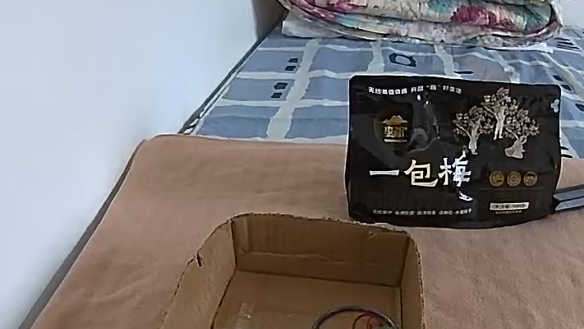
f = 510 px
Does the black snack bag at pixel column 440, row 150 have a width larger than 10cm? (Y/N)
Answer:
Y
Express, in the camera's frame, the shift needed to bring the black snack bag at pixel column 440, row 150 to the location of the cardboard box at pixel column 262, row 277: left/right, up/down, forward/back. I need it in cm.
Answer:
Left 17.6cm, down 12.4cm, back 5.3cm
